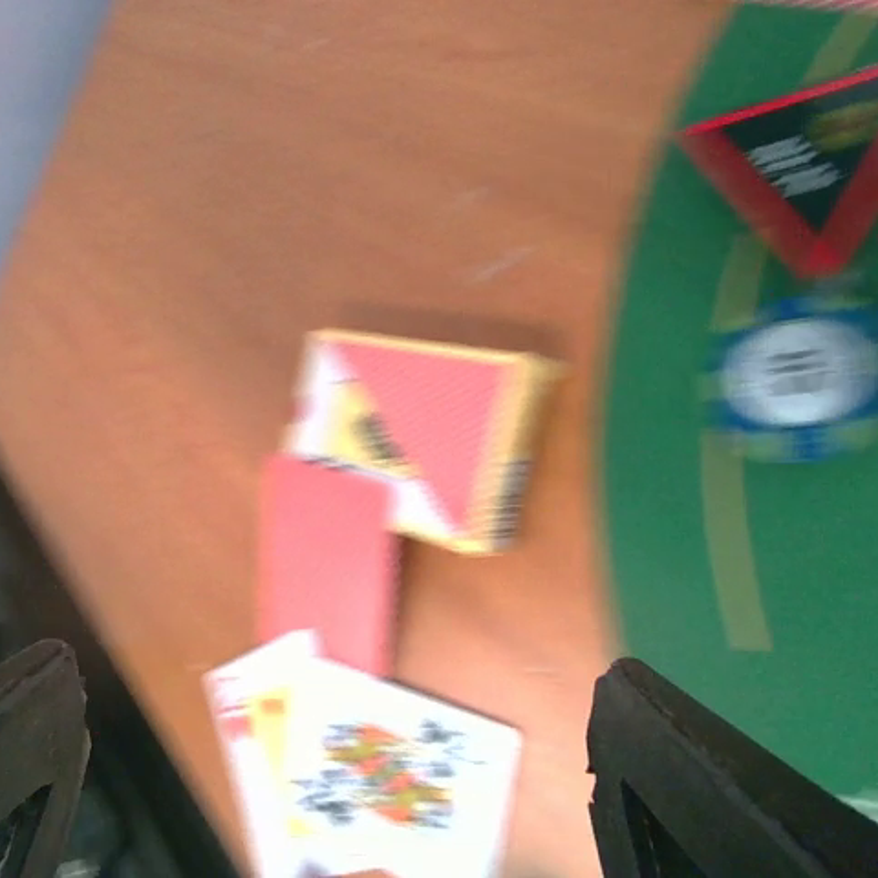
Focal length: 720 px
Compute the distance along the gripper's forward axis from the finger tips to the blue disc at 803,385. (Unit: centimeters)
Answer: ~9.7 cm
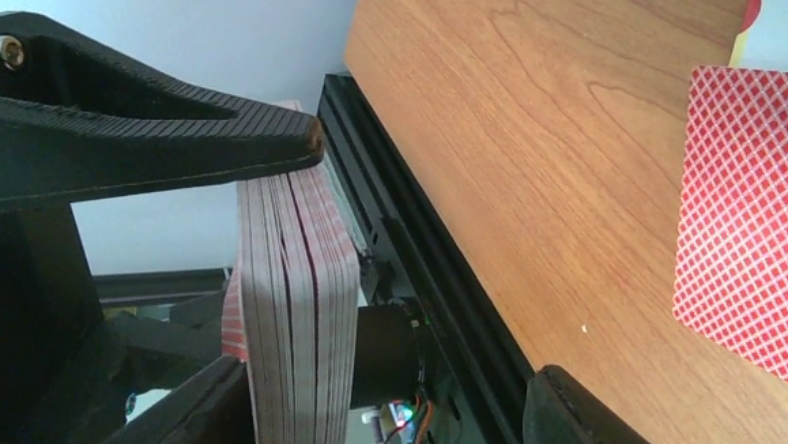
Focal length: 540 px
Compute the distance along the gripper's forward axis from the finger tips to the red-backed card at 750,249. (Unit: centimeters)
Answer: ~6.2 cm
